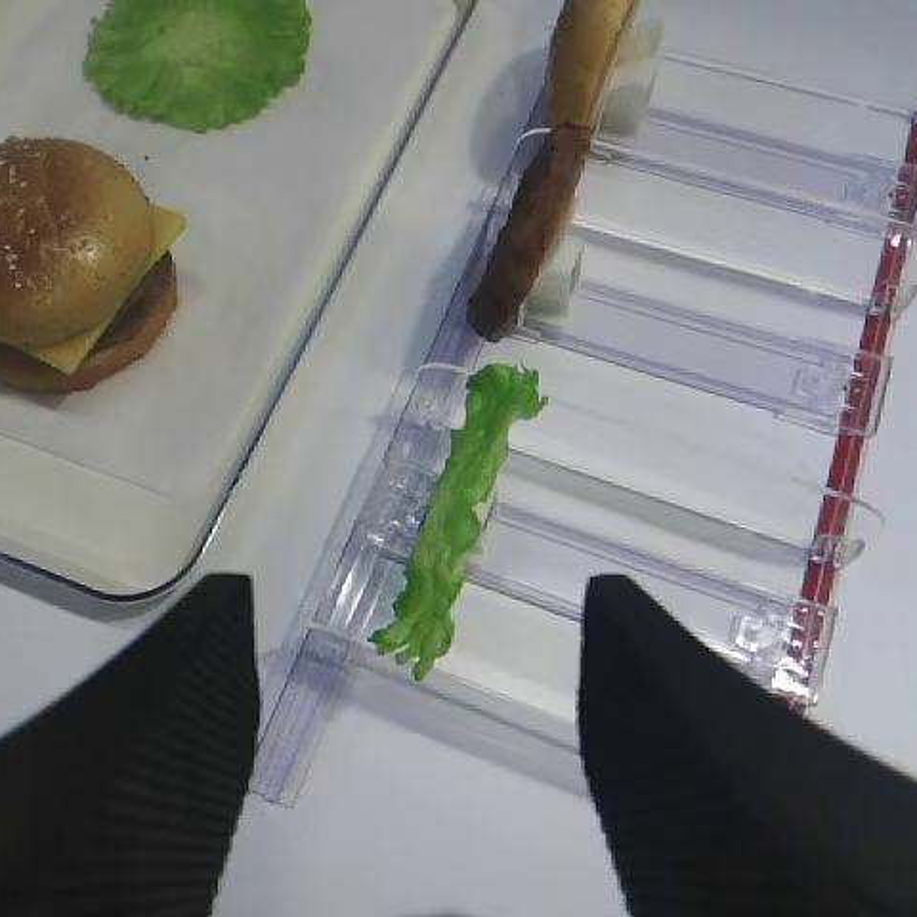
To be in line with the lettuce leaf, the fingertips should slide 13 mm right.
